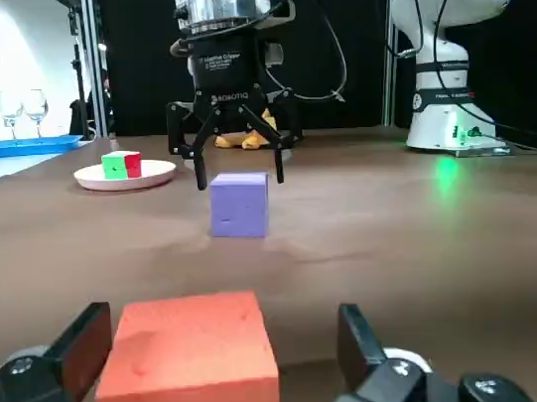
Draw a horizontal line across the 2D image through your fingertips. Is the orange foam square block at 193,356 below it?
Yes.

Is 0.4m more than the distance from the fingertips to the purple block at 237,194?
yes

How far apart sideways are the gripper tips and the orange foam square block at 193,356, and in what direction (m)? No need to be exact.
From here, 0.01m to the left.

